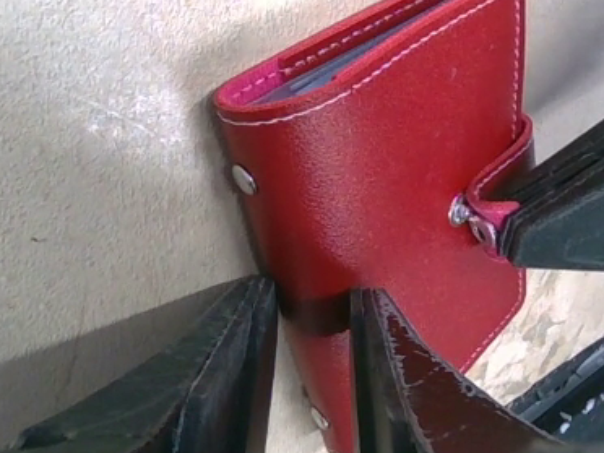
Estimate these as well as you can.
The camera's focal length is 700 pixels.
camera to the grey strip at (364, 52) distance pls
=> around 13.9 cm
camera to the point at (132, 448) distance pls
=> around 6.7 cm
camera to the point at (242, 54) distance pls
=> around 13.0 cm
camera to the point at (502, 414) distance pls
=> around 8.1 cm
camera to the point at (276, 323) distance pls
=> around 14.9 cm
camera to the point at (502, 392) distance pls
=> around 25.8 cm
